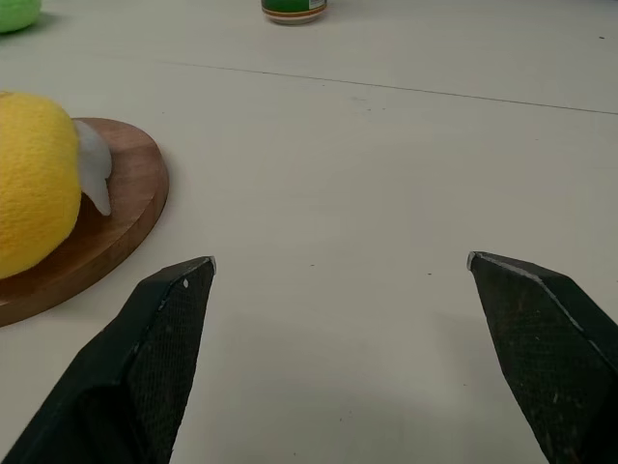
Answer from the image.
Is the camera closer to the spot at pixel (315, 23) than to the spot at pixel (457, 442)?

no

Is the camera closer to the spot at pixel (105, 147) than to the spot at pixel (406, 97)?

yes

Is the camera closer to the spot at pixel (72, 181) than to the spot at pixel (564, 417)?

no

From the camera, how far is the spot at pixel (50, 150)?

about 15.3 cm

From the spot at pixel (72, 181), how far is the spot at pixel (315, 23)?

about 29.3 cm

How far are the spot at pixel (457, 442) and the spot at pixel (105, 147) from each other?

about 20.6 cm

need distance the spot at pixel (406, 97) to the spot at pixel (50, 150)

about 21.1 cm

